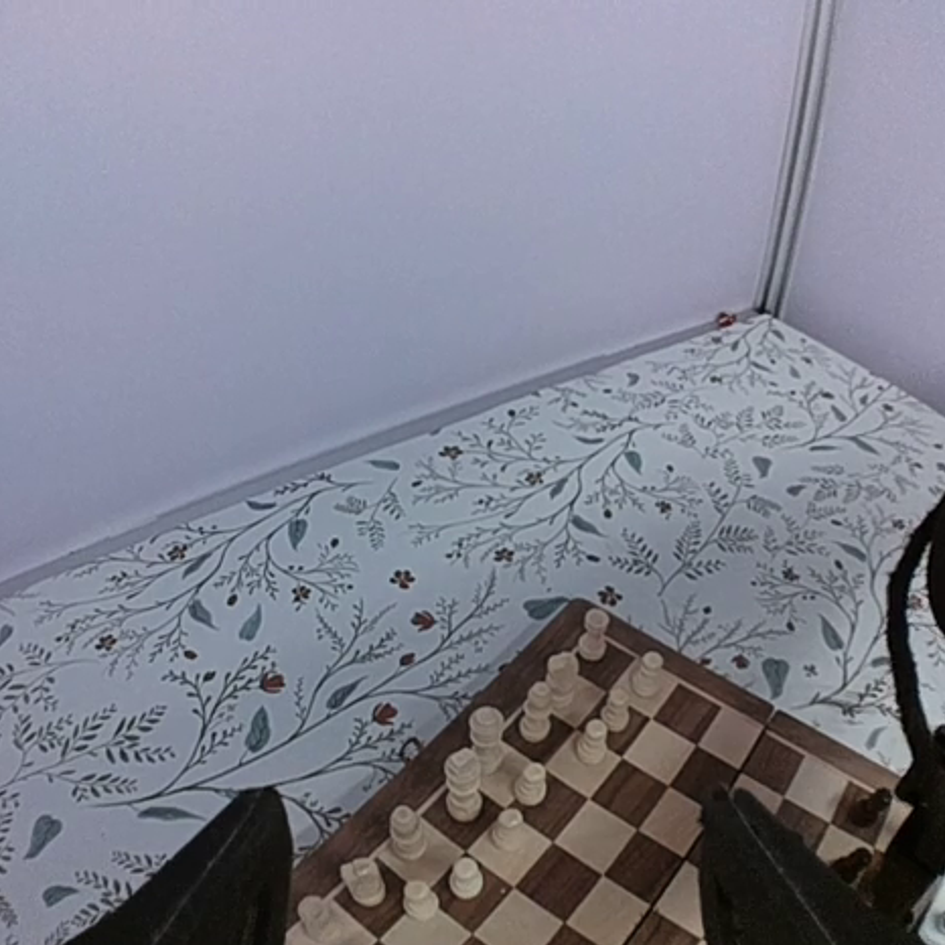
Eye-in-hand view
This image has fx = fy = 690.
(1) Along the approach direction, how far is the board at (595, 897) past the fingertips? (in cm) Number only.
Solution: 10.8
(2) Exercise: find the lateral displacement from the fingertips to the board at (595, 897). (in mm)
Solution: 47 right
